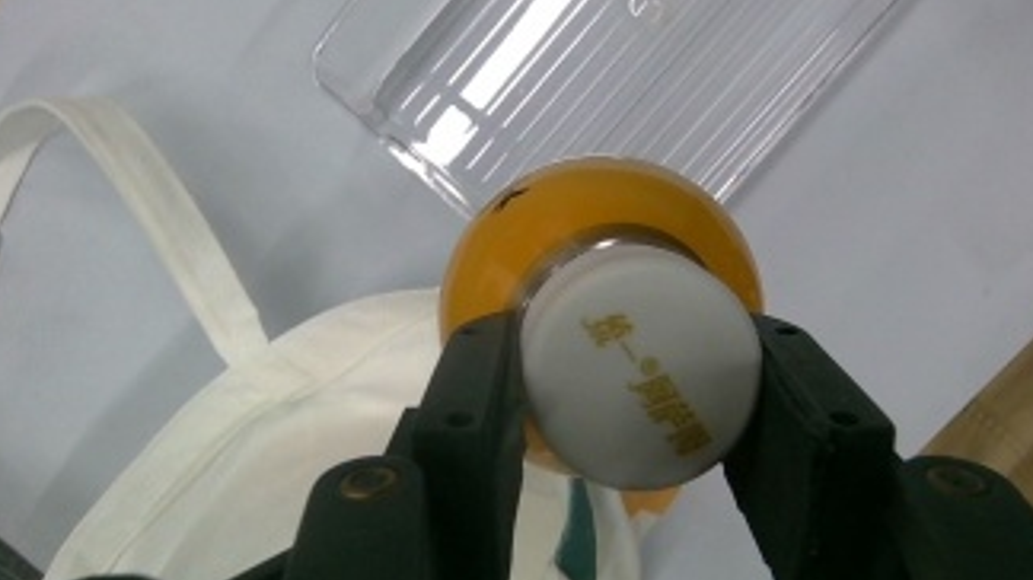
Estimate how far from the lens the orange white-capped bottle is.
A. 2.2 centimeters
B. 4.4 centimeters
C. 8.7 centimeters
C
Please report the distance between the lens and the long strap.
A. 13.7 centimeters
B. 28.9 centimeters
B
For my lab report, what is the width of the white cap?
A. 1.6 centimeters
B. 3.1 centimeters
B
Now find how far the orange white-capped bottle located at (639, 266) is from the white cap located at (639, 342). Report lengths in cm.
1.0 centimeters
